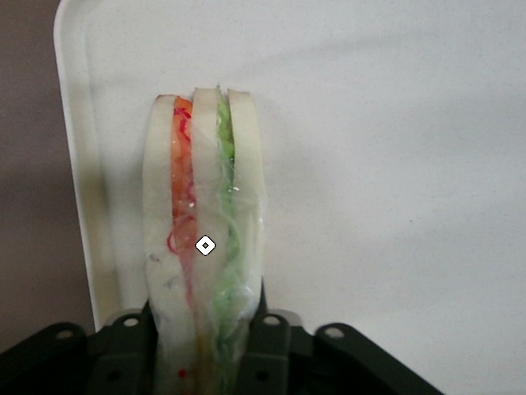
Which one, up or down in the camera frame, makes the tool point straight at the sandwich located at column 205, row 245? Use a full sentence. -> For the fingers to point right at the sandwich located at column 205, row 245, the wrist-cam view says move up.
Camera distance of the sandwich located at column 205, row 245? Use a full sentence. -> The sandwich located at column 205, row 245 is at a depth of 4.9 inches.
